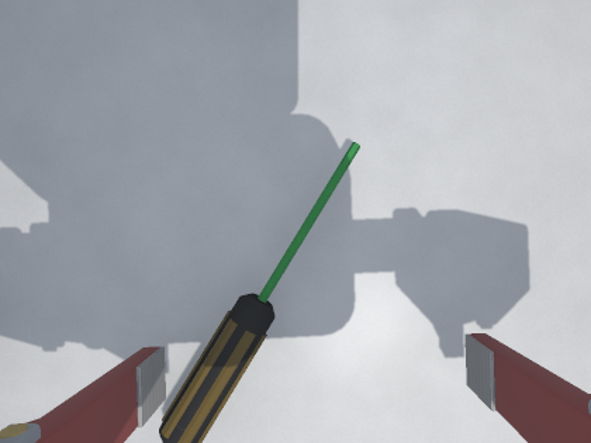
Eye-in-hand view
Question: How far into the scene is the screwdriver at column 232, row 346, counting from the camera in millimeters?
Answer: About 131 millimeters

Question: How far into the scene is the spot at pixel column 584, row 42, counting from the camera in millimeters?
Answer: About 144 millimeters

Question: How far into the scene is the spot at pixel column 79, row 117, counting from the camera in millimeters?
Answer: About 150 millimeters

Question: How far into the scene is the spot at pixel column 255, row 227, counting from the camera in millimeters?
Answer: About 147 millimeters

Question: How far into the scene is the spot at pixel column 514, row 198, counting from the camera in millimeters?
Answer: About 145 millimeters

Question: How far into the scene is the spot at pixel column 269, row 135, counting from the camera in millimeters?
Answer: About 147 millimeters

Question: Q: distance between the spot at pixel column 255, row 227 and the screwdriver at column 232, row 346 in millimeters?
Answer: About 45 millimeters

